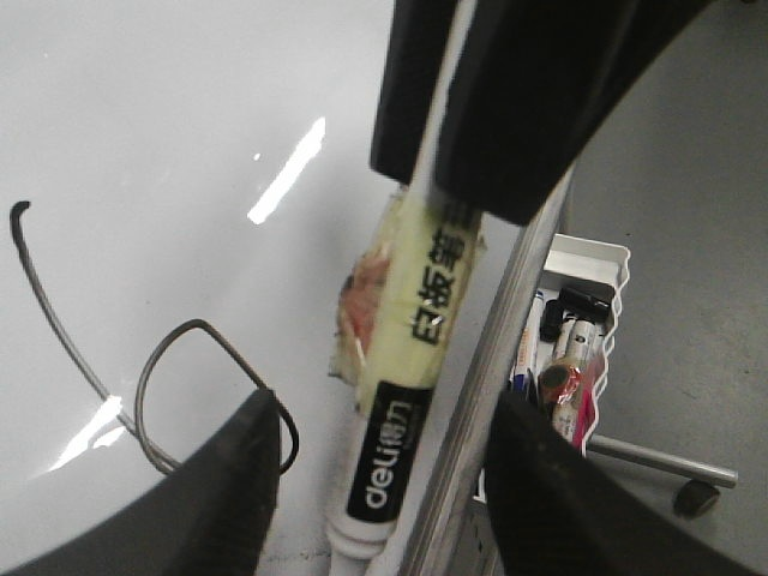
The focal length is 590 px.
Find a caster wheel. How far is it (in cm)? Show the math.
Location: (690, 492)
Endpoints: (686, 519), (705, 481)
Apparent span = sqrt((705 - 686)^2 + (519 - 481)^2) = 42 px
Actual span: about 7.1 cm
Distance from the camera = focal length * actual span / apparent span = 590 * 7.1 / 42 = 99.7 cm
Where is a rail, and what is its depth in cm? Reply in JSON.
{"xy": [480, 397], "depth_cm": 24.3}
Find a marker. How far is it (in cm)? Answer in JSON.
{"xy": [390, 456], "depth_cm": 10.7}
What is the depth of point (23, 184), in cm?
16.8
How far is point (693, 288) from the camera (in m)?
1.327
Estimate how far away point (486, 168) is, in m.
0.094
